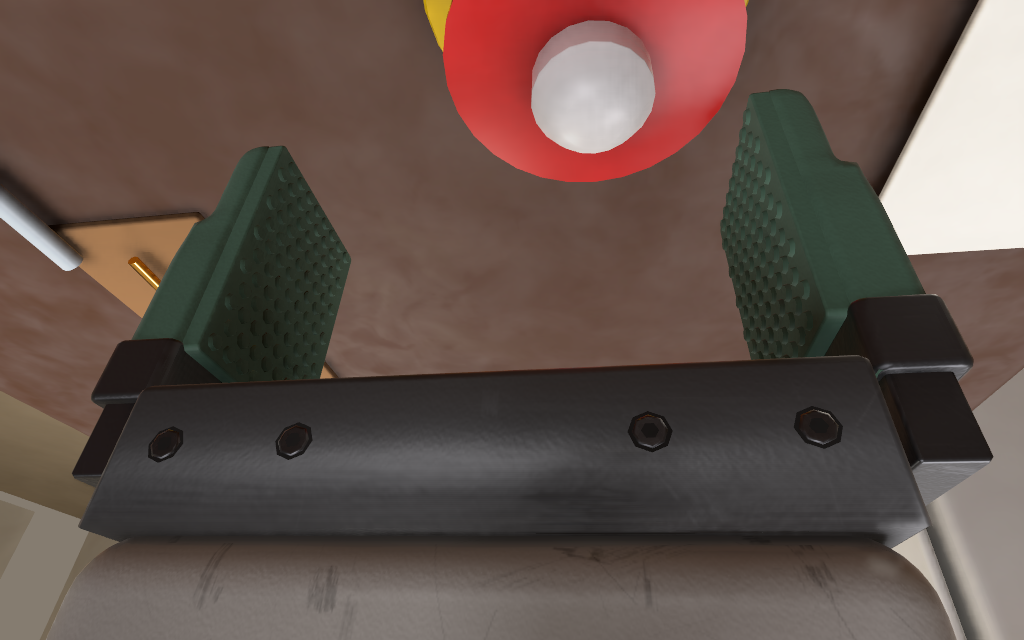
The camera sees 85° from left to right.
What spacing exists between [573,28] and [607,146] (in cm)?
3.1

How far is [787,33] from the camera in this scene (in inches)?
8.24

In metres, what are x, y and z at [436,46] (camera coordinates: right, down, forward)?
(-0.030, -0.108, 0.219)

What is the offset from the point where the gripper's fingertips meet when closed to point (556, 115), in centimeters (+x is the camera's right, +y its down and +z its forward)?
(1.1, -2.5, 2.0)

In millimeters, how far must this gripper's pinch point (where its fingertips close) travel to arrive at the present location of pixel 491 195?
159

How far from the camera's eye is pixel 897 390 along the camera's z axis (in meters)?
0.068

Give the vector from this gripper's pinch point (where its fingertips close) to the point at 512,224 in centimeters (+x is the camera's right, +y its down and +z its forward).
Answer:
(-0.1, -2.1, 17.1)

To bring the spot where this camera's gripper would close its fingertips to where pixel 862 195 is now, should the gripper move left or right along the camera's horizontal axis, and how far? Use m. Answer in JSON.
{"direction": "right", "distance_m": 0.053}

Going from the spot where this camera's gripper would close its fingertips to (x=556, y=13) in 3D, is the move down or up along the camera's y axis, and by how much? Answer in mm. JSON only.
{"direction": "up", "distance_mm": 50}

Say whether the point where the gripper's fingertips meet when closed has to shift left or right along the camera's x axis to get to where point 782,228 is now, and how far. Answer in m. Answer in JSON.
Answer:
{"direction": "right", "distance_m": 0.043}

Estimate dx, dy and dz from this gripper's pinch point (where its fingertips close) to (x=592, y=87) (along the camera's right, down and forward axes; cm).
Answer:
(1.9, -2.9, 1.3)

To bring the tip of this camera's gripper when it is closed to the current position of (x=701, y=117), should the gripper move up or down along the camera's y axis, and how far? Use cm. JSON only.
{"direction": "up", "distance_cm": 3.3}

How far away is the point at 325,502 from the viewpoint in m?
0.064

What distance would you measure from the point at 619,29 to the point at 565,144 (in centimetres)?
3.2

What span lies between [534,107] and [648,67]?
0.103ft

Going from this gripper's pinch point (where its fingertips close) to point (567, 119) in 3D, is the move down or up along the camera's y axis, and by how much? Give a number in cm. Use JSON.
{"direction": "up", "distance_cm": 2.3}

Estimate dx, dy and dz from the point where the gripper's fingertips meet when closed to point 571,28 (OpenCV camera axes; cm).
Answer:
(1.5, -4.6, 1.8)

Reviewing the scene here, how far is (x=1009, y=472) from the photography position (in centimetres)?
101.9

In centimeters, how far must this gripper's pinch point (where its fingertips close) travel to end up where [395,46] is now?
13.0

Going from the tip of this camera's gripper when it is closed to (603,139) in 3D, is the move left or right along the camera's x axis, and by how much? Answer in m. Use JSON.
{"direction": "right", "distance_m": 0.024}
